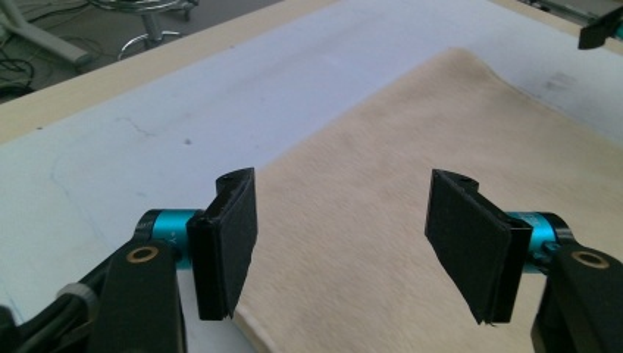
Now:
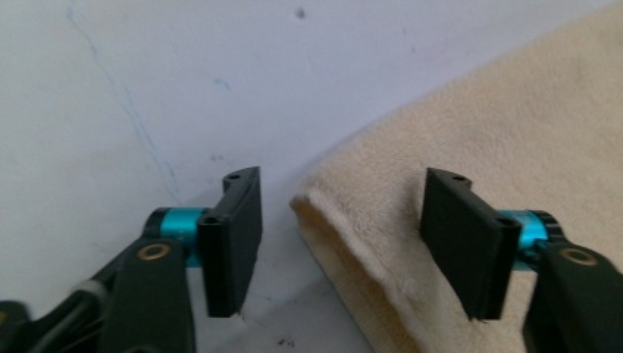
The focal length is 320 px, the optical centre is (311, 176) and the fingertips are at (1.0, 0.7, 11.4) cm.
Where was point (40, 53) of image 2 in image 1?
[38, 203]
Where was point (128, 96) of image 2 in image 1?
[88, 214]
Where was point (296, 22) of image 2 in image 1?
[185, 148]
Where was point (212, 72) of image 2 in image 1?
[134, 189]
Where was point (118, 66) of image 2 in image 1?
[81, 199]
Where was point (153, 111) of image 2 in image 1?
[103, 219]
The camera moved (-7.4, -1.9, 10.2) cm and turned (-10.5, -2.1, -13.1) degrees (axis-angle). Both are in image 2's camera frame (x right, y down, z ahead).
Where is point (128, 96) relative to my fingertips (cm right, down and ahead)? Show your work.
Same point in image 1: (88, 214)
Lens distortion: small, but the point shifts too little to triangulate reliably
Estimated depth ≈ 12.0 cm
Right of the camera = (x - centre x) · depth / focal length = (128 - 311) · 12.0 / 320 = -6.9 cm
Down from the camera = (y - centre y) · depth / focal length = (96 - 176) · 12.0 / 320 = -3.0 cm
Offset = (right, down, depth) - fingertips = (-6.9, -3.0, 12.0) - (1.0, 0.7, 11.4) = (-7.9, -3.7, 0.6) cm
Would closing now pinch that exact spot? no
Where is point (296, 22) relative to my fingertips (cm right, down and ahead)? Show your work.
Same point in image 1: (185, 148)
Lens distortion: small
With the camera's turn undone = (185, 148) rotated by (10.5, 2.1, 13.1) degrees = (210, 61)
Disparity in x = 210 - 296 = -86 px
Pixels from centre = 210 - 311 = -101 px
Depth = (focal length · move right - pixels from centre · move ahead) / disparity = (320 · (-7.4) - (-101) · 10.2) / (-86) = (-2368 - (-1030.2)) / (-86) = -1337.8 / (-86) = 15.6 cm
Right of the camera = (x - centre x) · depth / focal length = (296 - 311) · 15.6 / 320 = -0.7 cm
Down from the camera = (y - centre y) · depth / focal length = (22 - 176) · 15.6 / 320 = -7.5 cm
Offset = (right, down, depth) - fingertips = (-0.7, -7.5, 15.6) - (1.0, 0.7, 11.4) = (-1.7, -8.2, 4.2) cm
Would closing now pinch that exact spot? no
